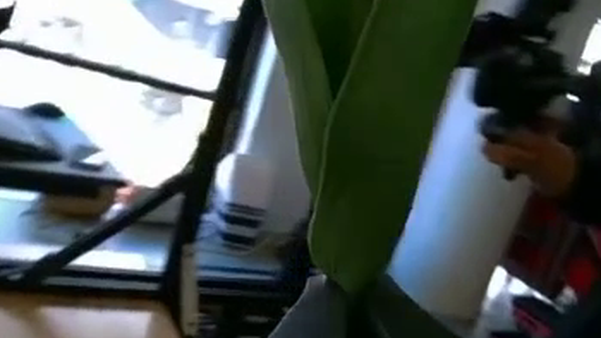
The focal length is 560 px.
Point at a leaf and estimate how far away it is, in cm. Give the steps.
Position in the image: (388, 102)
Opposite edges: (354, 57), (445, 89)
Size in the image = √((445 - 354)² + (89 - 57)²) = 96 px
True size ≈ 1.7 cm
Depth = focal length · true size / size in the image = 560 · 1.7 / 96 = 9.9 cm
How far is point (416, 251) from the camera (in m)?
4.057
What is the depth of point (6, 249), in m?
0.843
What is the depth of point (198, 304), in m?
0.908
